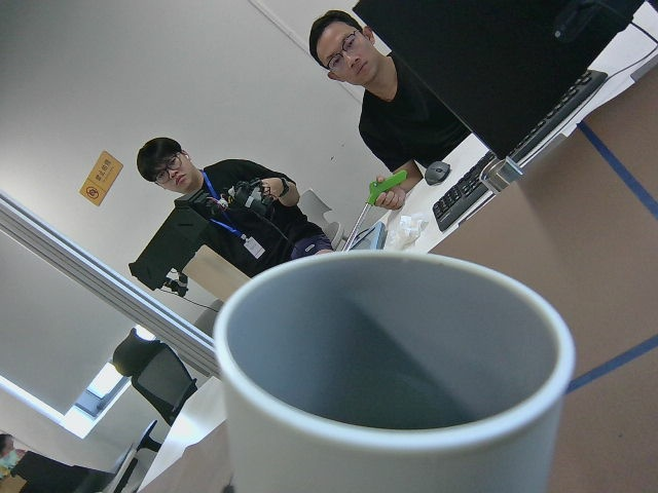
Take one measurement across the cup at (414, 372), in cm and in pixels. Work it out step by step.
Actual span ≈ 7.7 cm
Endpoints: (222, 372), (571, 372)
Apparent span = 571 - 222 = 349 px
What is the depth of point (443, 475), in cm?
8.7
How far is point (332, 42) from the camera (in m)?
1.516
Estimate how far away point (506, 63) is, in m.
0.683
